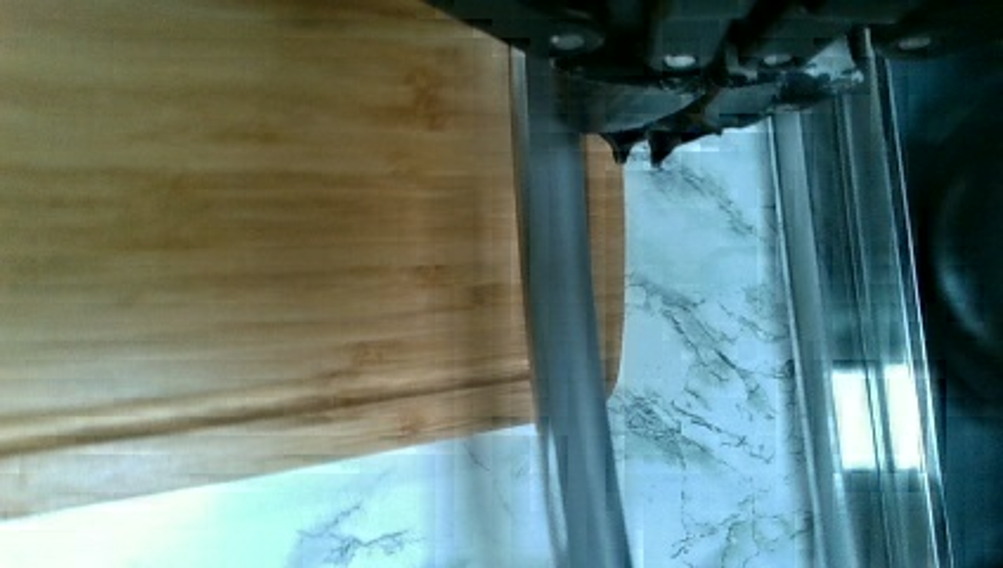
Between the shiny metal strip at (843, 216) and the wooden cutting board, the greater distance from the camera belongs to the shiny metal strip.
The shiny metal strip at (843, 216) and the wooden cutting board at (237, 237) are 24.1 cm apart.
